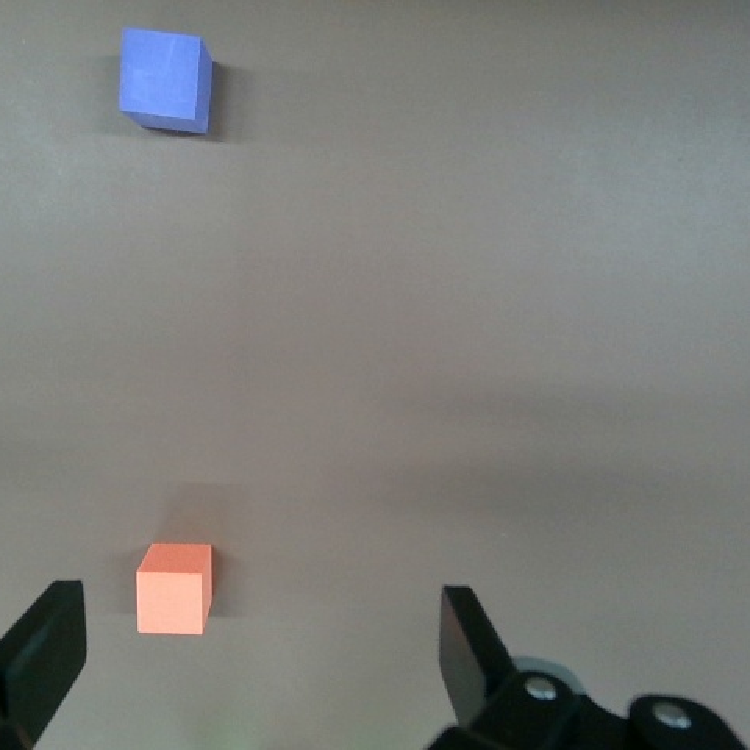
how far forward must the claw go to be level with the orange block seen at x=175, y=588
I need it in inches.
approx. 14.8 in
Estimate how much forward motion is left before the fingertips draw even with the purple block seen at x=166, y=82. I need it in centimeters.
approx. 33.2 cm
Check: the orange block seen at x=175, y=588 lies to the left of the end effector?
yes
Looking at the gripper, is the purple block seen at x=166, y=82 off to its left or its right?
left
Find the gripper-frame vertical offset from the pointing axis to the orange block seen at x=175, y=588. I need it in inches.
down: 7.1 in
